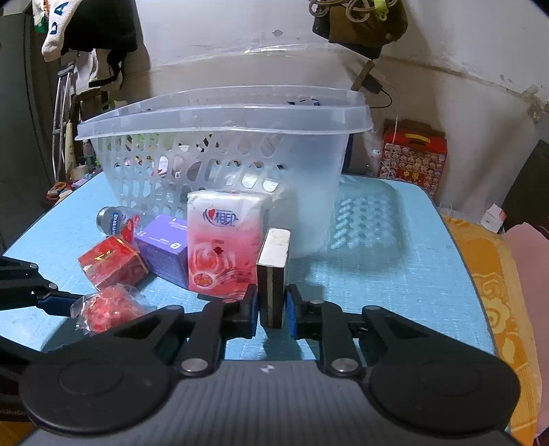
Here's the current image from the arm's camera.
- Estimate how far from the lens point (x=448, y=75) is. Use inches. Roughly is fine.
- I'd estimate 25 in.
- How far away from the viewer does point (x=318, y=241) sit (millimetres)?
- Looks like 214 mm.
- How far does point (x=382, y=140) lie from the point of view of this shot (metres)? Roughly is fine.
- Looks like 0.86 m.
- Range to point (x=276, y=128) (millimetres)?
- Roughly 133 mm.
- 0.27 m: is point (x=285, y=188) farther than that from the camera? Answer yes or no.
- No.
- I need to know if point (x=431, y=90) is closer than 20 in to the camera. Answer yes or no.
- No.
